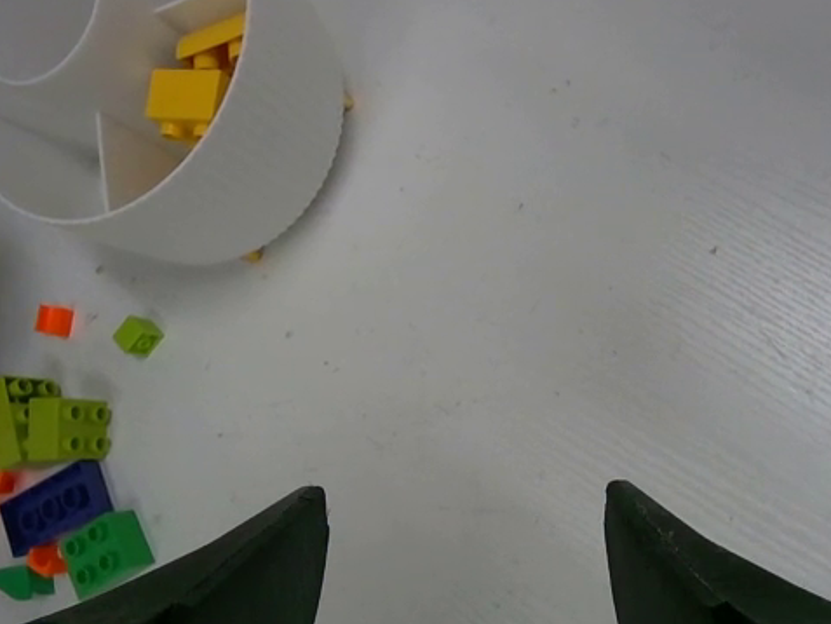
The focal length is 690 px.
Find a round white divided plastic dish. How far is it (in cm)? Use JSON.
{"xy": [70, 110], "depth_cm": 26.3}
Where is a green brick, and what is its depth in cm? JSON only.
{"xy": [105, 553], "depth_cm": 34.3}
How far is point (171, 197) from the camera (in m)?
0.262
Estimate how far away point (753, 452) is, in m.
0.279
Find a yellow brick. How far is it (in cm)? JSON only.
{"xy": [232, 27], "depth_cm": 25.7}
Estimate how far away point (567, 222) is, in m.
0.306
